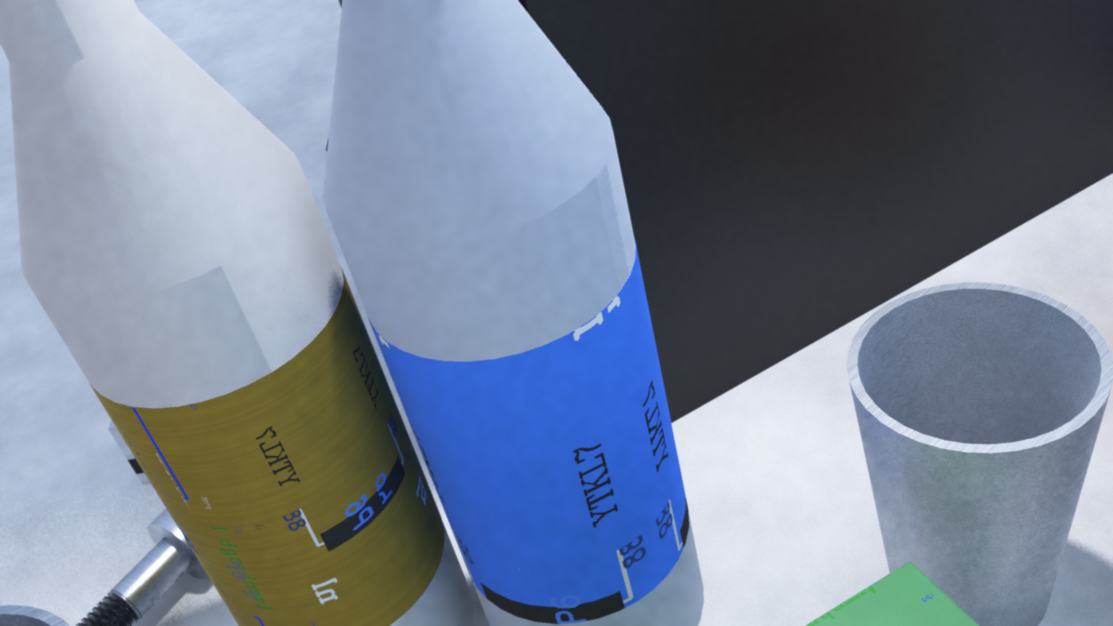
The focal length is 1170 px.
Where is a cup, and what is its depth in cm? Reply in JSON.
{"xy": [979, 395], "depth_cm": 36.7}
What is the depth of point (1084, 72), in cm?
49.4
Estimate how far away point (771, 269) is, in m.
0.458
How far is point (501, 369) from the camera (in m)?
0.293
